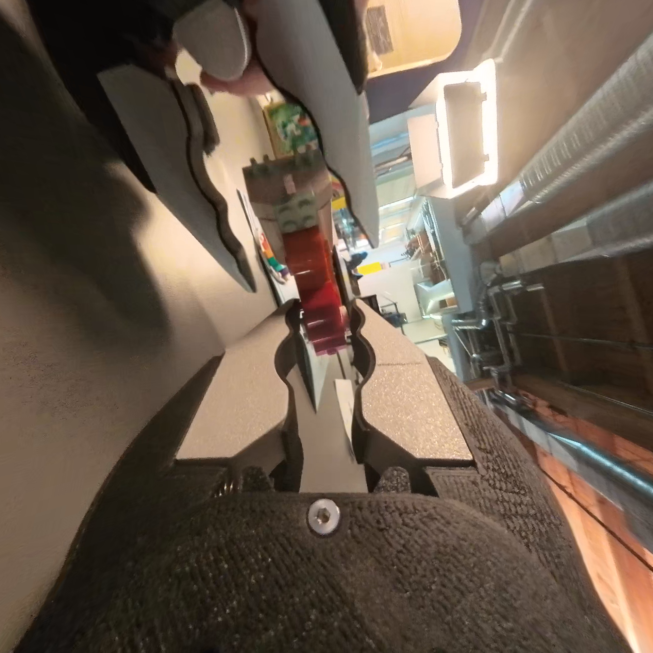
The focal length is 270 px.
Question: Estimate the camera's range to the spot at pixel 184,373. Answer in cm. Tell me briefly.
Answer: 13.0 centimetres or so.

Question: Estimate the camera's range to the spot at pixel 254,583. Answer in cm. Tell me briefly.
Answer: 4.2 centimetres or so.

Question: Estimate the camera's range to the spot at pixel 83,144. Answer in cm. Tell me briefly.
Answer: 10.9 centimetres or so.

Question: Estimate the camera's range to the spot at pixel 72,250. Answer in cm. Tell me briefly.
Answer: 9.4 centimetres or so.

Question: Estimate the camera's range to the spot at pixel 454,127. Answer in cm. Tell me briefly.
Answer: 52.7 centimetres or so.

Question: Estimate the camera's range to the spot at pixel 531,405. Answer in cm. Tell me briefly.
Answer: 425.2 centimetres or so.

